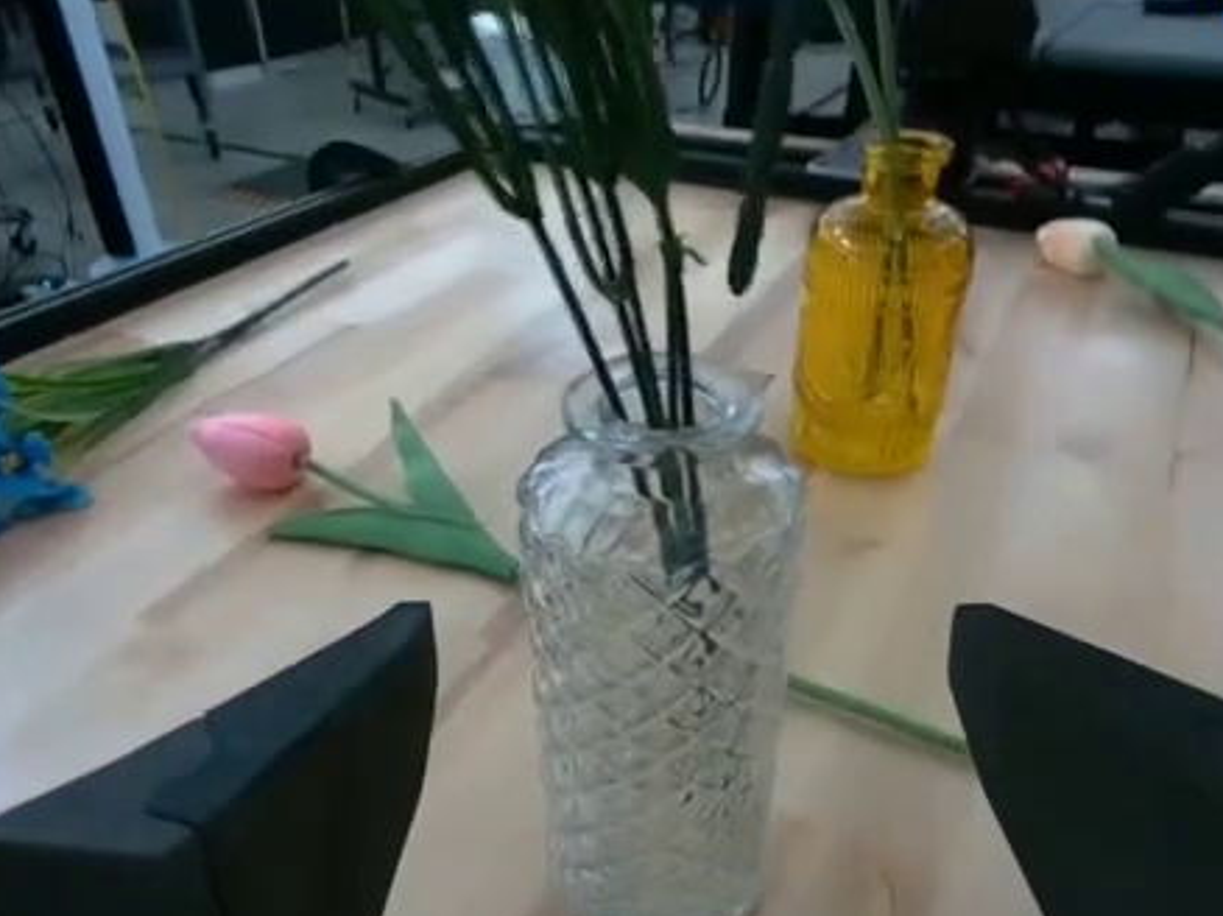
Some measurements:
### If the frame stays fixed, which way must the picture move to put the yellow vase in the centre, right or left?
left

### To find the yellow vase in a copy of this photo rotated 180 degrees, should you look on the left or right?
left

